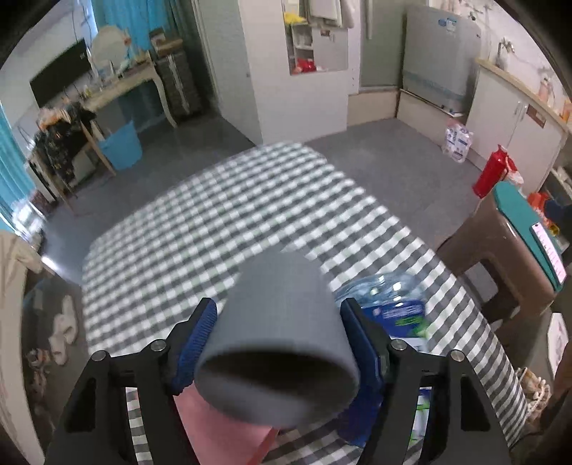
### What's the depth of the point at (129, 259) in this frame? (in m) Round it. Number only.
0.24

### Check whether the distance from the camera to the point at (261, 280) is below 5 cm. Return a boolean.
false

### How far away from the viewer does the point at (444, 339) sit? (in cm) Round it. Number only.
15

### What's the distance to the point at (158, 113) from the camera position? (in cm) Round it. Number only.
176

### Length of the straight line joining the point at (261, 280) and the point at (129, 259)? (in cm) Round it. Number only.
22

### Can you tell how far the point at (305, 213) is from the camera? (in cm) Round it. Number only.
24

